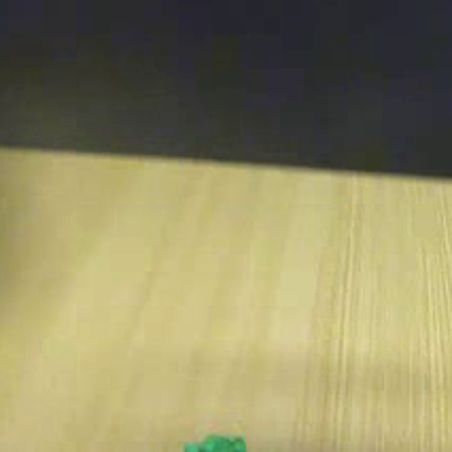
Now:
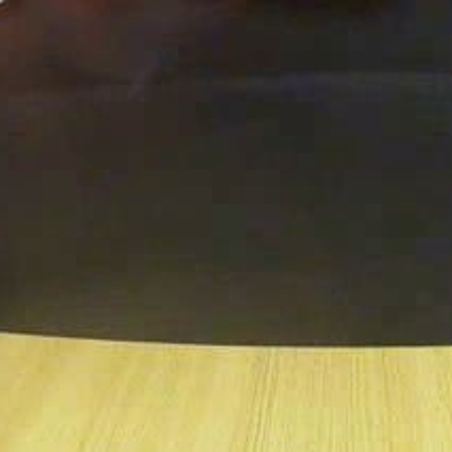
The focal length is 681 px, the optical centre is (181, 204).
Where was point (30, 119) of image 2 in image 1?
out of view
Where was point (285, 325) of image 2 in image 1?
[376, 153]
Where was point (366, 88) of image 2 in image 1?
out of view
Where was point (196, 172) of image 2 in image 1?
out of view
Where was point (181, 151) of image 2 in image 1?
out of view
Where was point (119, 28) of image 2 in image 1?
out of view
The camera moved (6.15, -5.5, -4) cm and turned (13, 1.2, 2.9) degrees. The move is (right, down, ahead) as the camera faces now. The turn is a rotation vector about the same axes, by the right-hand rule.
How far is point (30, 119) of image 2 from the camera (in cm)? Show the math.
Match in image 1: out of view, so can't triangulate
Estimated depth ≈ 49.8 cm
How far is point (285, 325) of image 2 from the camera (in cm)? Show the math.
Match in image 1: (376, 153)
Lens distortion: too large to triangulate
Estimated depth ≈ 61.2 cm
